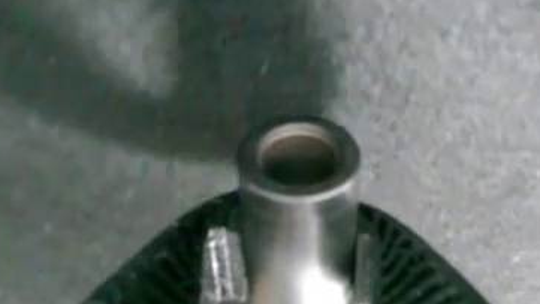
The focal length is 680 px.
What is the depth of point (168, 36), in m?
0.114
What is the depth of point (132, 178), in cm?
14.5
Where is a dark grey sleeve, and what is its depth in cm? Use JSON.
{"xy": [299, 205], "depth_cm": 10.3}
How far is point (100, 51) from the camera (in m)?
0.116
